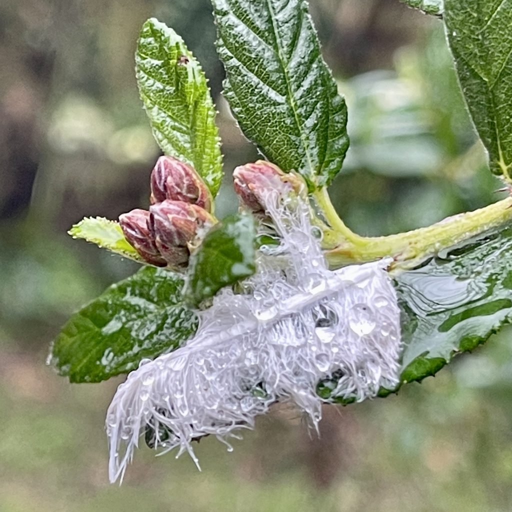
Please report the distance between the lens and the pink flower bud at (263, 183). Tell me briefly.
10.7 cm from the camera.
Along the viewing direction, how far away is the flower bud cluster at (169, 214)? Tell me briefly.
That's 10.1 cm.
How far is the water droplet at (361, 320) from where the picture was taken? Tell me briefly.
It's 10.8 cm away.
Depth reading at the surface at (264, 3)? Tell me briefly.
Somewhere near 11.0 cm.
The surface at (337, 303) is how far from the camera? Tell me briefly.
Maybe 10.8 cm.
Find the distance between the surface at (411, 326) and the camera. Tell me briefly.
Around 10.9 cm.
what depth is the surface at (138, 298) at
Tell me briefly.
Close to 11.8 cm.
